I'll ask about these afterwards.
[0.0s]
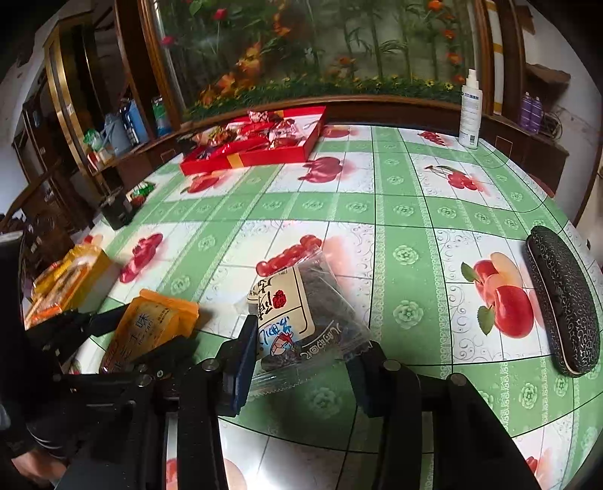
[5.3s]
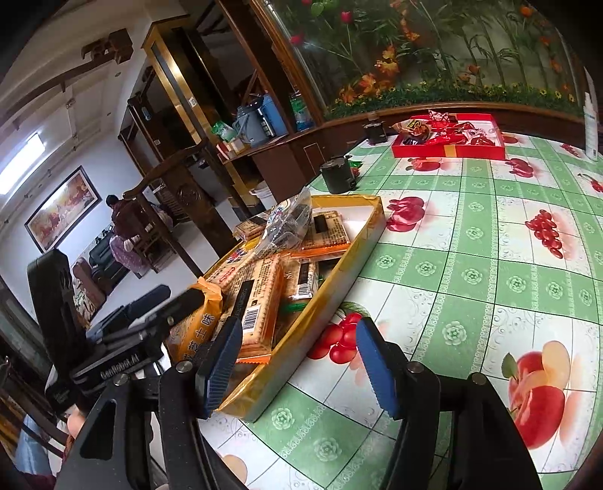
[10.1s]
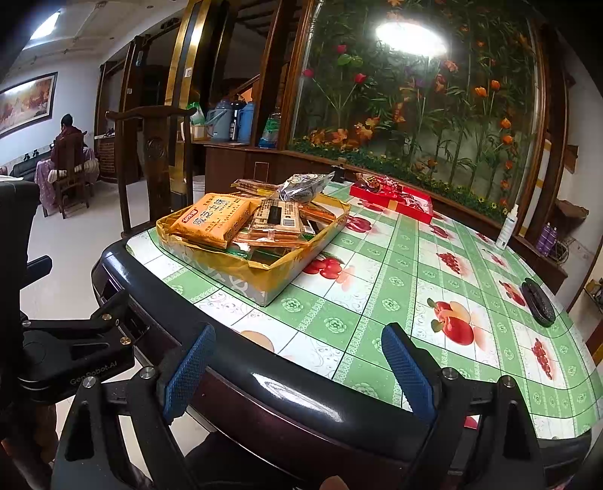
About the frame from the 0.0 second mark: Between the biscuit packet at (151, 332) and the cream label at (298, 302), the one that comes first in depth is the cream label.
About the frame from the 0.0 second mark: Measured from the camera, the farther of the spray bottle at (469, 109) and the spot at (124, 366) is the spray bottle at (469, 109).
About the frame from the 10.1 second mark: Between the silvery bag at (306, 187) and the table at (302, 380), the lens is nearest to the table.
